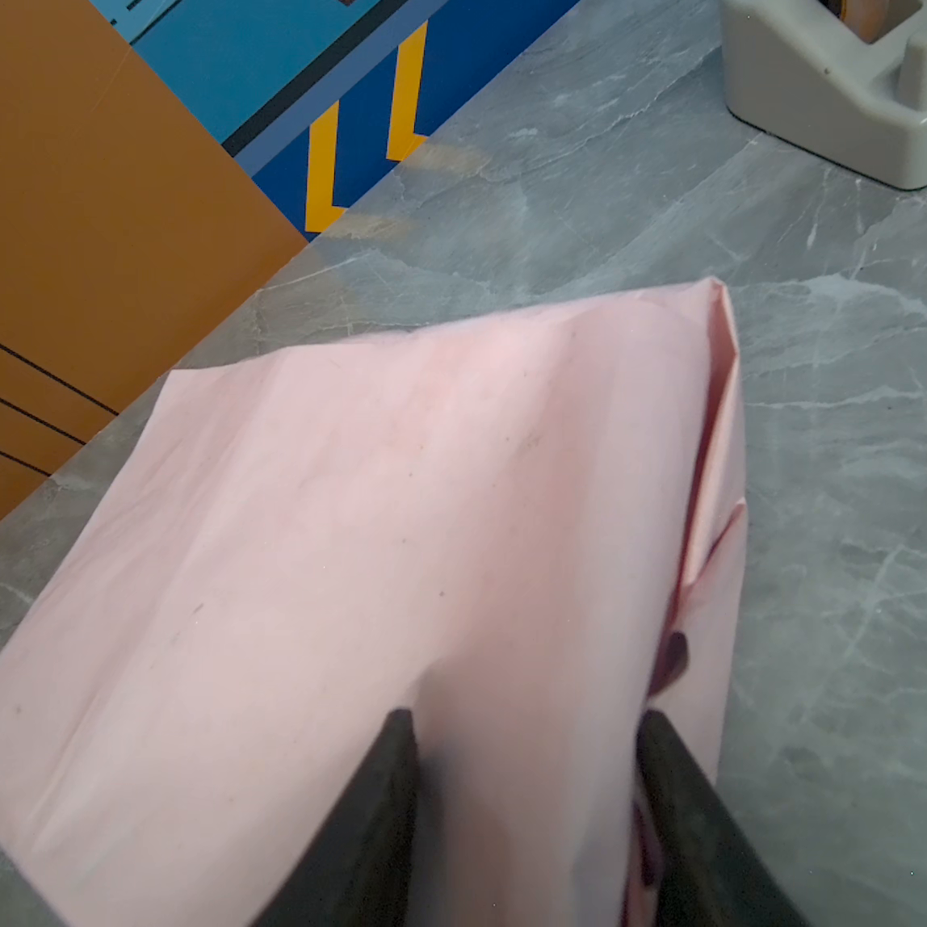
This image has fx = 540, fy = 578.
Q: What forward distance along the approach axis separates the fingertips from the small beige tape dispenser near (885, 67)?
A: 0.161 m.
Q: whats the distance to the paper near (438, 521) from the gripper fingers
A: 0.044 m.
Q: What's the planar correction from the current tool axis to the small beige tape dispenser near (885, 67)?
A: Right by 0.128 m; up by 0.110 m.
